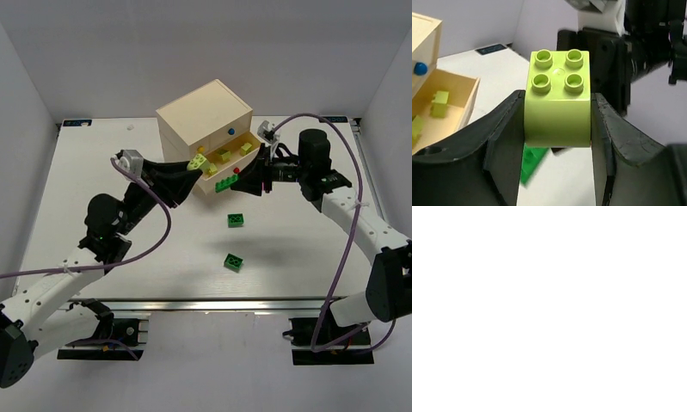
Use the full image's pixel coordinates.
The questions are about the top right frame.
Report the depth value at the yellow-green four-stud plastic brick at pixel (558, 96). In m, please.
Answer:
0.137
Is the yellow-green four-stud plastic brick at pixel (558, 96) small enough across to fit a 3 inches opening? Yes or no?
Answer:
Yes
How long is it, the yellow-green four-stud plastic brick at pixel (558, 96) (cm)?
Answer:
5.0
